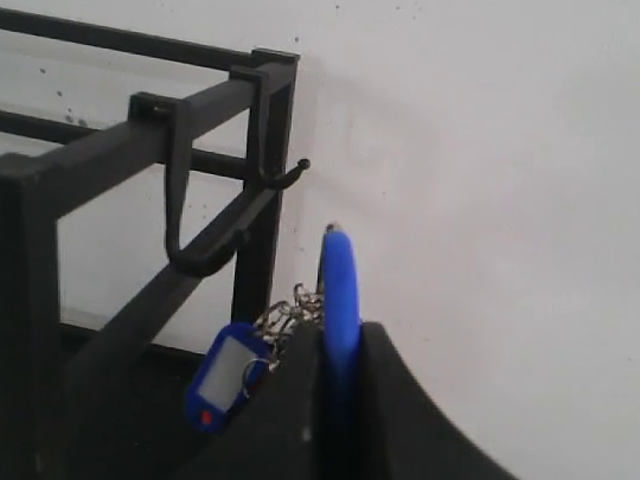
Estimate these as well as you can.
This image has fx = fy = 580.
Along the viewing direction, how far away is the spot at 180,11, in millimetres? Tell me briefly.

Around 328 millimetres.

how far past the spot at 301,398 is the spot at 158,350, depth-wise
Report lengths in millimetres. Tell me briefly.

Roughly 310 millimetres.

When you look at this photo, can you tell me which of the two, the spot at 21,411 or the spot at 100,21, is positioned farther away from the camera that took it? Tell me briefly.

I'd go with the spot at 100,21.

